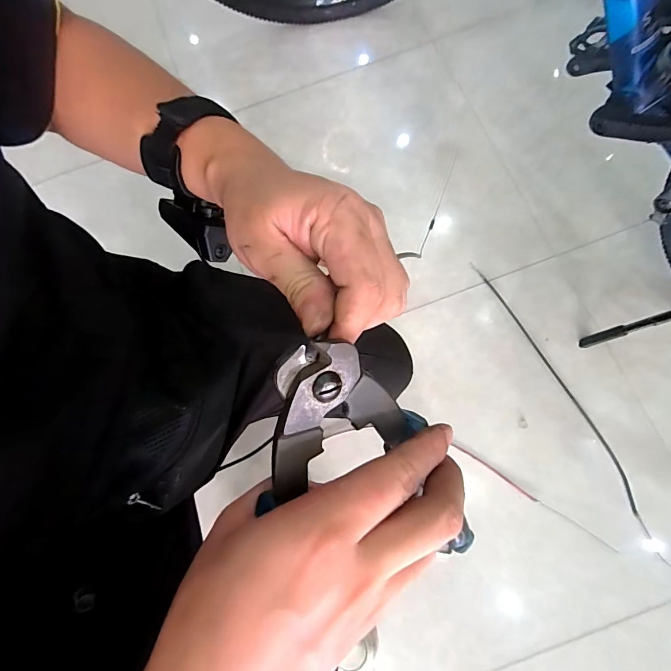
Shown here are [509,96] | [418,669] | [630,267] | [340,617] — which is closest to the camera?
[340,617]

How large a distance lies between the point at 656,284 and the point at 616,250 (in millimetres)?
103

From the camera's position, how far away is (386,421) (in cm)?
19.0

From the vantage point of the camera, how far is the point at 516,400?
70.2 centimetres

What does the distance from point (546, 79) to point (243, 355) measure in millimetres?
928

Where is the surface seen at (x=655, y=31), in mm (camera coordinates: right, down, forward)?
(397, -376, 478)

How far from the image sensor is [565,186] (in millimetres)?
812

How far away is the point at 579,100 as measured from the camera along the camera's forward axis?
2.779 ft

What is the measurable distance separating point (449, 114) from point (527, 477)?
30.68 inches

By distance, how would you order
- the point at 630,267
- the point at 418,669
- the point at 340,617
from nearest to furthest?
the point at 340,617, the point at 418,669, the point at 630,267

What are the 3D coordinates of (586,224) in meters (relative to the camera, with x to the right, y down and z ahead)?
(0.513, -0.226, 0.790)

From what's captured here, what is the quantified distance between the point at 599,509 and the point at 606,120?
1.962 ft

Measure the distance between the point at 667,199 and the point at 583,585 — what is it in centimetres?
59.1

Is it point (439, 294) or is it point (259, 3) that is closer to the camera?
point (439, 294)

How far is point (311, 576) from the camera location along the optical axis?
0.142 meters

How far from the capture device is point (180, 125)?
0.759ft

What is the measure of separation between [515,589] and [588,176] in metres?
0.806

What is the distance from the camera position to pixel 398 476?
0.165 m

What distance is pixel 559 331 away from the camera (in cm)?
73.3

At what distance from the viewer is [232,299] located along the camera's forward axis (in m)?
0.467

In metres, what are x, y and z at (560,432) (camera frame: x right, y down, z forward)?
(0.398, 0.171, 0.683)

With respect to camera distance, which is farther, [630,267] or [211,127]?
[630,267]

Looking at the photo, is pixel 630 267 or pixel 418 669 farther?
pixel 630 267
